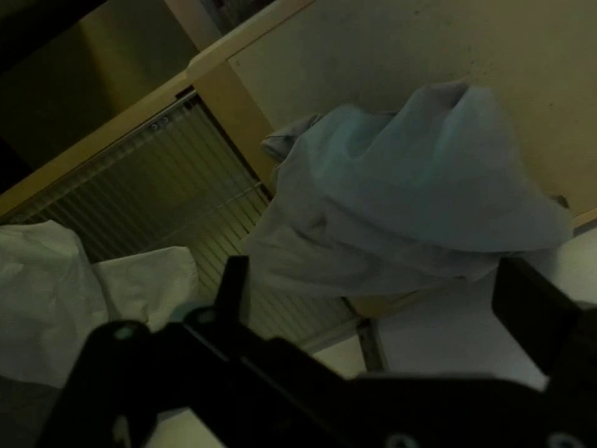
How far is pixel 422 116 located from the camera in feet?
1.49

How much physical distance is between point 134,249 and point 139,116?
0.20 meters

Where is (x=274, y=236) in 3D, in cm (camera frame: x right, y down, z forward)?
(-2.9, 1.5, 55.3)

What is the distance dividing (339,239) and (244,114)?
17.6 centimetres

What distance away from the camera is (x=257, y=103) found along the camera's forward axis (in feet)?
1.61

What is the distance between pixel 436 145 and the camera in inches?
17.93

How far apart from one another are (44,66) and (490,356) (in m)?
0.82

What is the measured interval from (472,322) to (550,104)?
0.984 feet

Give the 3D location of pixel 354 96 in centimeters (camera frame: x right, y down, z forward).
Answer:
(6.0, -13.7, 49.5)

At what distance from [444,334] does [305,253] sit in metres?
0.25

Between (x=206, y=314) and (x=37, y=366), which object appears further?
(x=37, y=366)

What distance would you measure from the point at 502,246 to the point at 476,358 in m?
0.17

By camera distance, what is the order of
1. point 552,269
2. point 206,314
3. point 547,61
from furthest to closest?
1. point 552,269
2. point 547,61
3. point 206,314

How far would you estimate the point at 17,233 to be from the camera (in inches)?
22.91

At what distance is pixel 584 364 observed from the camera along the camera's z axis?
9.2 cm

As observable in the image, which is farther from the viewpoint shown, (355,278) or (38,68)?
(38,68)

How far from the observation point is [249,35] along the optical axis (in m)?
0.45

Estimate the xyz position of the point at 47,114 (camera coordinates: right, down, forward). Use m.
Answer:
(-0.446, -0.195, 0.798)

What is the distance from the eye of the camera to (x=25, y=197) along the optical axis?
55.9cm

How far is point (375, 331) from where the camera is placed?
70.4 centimetres

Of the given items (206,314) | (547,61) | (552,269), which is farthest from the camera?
(552,269)

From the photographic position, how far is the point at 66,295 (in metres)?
0.61

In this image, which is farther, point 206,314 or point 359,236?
point 359,236
